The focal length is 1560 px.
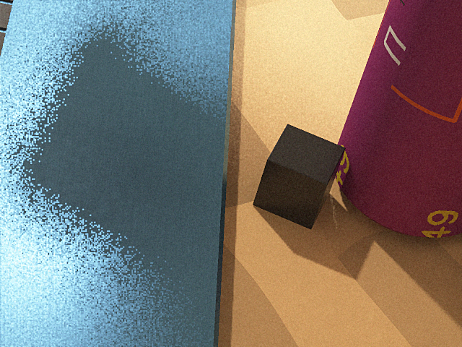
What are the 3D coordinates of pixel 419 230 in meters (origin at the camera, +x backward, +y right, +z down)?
(-0.599, 0.072, 0.022)

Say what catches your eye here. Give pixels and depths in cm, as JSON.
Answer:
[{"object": "block", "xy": [298, 176], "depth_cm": 58.6}]

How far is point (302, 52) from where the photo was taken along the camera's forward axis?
682mm

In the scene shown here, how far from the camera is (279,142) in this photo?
59.5 centimetres

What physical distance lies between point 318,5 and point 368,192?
0.463 ft

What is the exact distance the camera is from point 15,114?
592mm

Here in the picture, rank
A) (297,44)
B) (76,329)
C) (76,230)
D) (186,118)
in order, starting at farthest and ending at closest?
(297,44) > (186,118) > (76,230) > (76,329)

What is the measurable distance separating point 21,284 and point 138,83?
0.12m

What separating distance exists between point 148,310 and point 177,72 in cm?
13.2

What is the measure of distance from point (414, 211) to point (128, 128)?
11.4 cm

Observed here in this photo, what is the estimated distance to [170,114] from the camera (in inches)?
24.10

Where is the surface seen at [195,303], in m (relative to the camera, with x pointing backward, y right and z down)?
(-0.541, -0.012, 0.045)

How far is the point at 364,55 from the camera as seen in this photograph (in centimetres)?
69.0

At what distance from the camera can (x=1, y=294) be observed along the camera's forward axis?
0.52 m

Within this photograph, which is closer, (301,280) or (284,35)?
(301,280)

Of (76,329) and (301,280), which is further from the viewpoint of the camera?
(301,280)

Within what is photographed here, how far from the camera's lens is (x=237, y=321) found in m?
0.56

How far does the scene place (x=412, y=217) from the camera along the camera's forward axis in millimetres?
595
